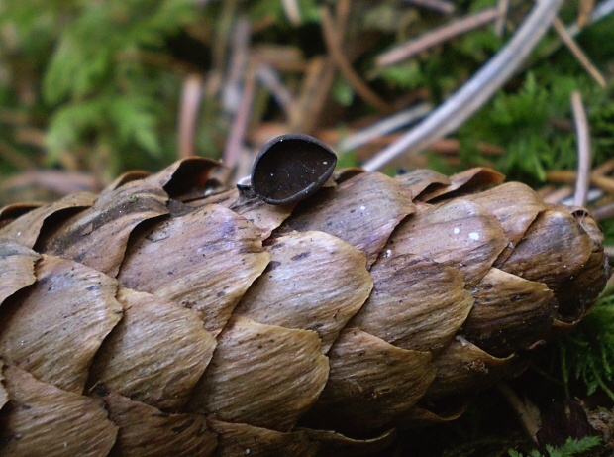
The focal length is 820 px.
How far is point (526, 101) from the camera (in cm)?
8.8
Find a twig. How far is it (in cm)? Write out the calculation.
Position in the image: (436, 37)
Edge pixels: (376, 62), (497, 10)
Span in the image = √((497 − 376)² + (62 − 10)²) = 132 px
Physical span ≈ 1.6 cm
Distance from the camera = focal length × physical span ÷ span in the image = 820 × 1.6 ÷ 132 = 9.9 cm
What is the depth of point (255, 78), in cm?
11.5
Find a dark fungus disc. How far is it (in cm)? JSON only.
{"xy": [291, 169], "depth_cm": 7.0}
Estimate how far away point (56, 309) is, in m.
0.065
